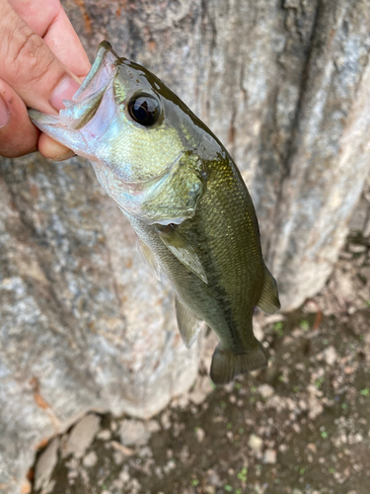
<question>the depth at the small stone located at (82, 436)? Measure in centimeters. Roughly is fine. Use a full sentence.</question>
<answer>The z-distance from the camera to the small stone located at (82, 436) is 59 cm.</answer>
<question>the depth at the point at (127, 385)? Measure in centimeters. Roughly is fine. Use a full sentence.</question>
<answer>The z-distance from the camera to the point at (127, 385) is 57 cm.</answer>
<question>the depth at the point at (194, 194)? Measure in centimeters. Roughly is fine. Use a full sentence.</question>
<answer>The z-distance from the camera to the point at (194, 194) is 28 cm.</answer>
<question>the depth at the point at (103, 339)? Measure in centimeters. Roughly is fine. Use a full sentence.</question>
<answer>The z-distance from the camera to the point at (103, 339) is 51 cm.</answer>
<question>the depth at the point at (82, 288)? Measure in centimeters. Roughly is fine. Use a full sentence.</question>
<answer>The z-distance from the camera to the point at (82, 288) is 46 cm.</answer>
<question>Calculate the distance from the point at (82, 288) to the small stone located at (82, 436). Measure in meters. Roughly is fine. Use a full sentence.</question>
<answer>The segment joining the point at (82, 288) and the small stone located at (82, 436) has a length of 0.25 m.</answer>
